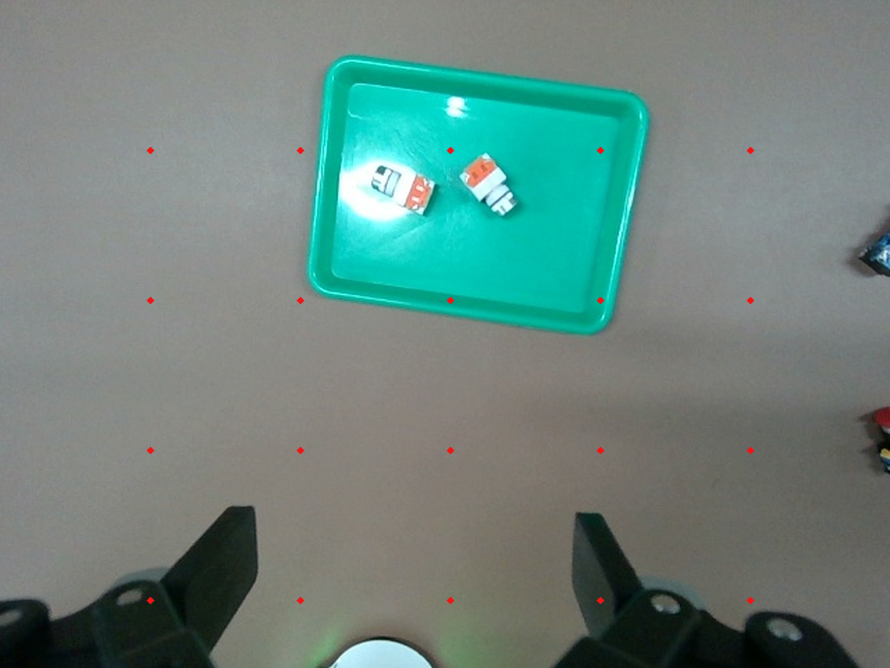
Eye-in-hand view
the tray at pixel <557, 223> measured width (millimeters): 337
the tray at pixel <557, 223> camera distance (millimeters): 594
